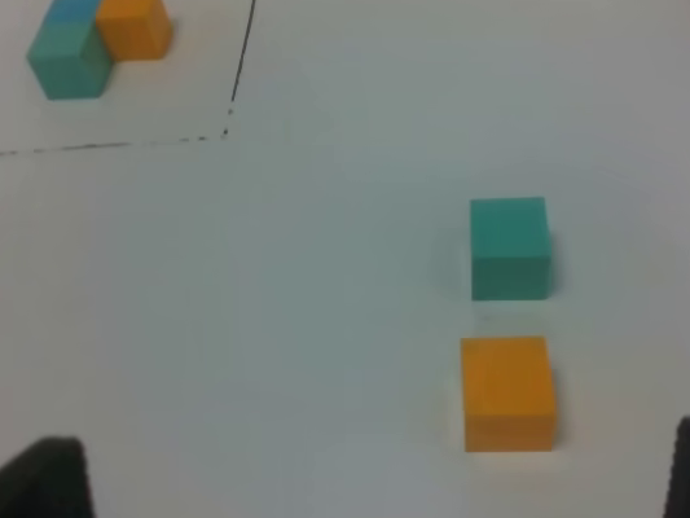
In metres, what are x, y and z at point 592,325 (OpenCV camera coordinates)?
(0.126, 0.034, 0.402)

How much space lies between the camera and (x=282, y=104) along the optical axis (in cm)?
53.5

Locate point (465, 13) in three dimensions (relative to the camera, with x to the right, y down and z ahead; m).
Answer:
(0.087, -0.177, 0.574)

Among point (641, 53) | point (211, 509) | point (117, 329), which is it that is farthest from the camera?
point (641, 53)

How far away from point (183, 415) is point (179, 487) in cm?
3.8

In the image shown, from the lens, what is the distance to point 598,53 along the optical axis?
531mm

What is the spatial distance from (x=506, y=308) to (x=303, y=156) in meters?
0.169

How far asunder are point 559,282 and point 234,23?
324 millimetres

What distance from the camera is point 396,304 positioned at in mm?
423

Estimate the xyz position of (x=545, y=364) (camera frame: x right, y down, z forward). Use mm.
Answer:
(90, 47, 354)

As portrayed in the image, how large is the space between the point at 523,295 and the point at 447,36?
231 mm

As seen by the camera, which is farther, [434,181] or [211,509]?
[434,181]

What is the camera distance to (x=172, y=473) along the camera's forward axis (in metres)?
0.376

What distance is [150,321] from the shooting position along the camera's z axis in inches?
17.07

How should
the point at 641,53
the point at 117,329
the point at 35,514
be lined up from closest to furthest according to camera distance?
1. the point at 35,514
2. the point at 117,329
3. the point at 641,53

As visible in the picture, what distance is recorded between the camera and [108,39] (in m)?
0.556

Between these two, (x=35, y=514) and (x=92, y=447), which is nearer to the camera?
(x=35, y=514)

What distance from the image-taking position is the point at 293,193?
48.3 centimetres

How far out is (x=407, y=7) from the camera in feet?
1.925

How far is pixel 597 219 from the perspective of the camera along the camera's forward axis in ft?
1.458

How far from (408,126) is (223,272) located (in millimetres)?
156

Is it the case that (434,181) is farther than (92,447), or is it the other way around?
(434,181)

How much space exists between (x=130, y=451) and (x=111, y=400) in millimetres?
32
